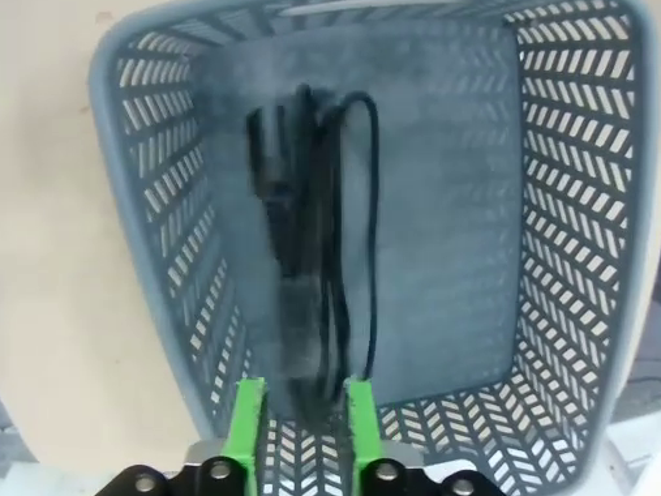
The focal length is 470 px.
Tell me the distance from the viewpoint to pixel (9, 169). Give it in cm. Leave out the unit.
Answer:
27.1
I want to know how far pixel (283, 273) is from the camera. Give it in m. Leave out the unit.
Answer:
0.315
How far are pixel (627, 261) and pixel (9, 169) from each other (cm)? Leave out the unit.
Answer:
37.8
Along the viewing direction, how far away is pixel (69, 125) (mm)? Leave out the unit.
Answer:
268
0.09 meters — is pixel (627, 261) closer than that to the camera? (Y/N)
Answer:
N
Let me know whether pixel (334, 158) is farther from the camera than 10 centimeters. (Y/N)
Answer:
Y
